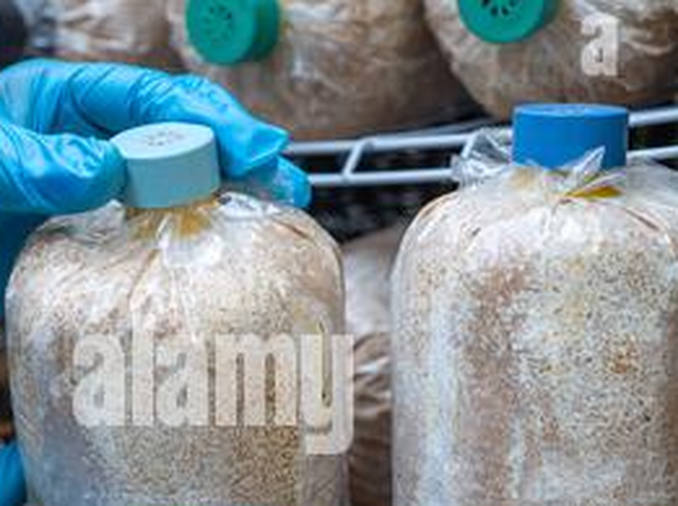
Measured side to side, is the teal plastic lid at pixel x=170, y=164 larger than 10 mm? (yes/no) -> yes
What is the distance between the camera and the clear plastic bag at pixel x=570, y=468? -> 60.2 cm
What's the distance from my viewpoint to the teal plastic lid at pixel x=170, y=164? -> 63.6 cm
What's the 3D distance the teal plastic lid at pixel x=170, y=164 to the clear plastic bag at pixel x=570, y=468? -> 16.4 cm
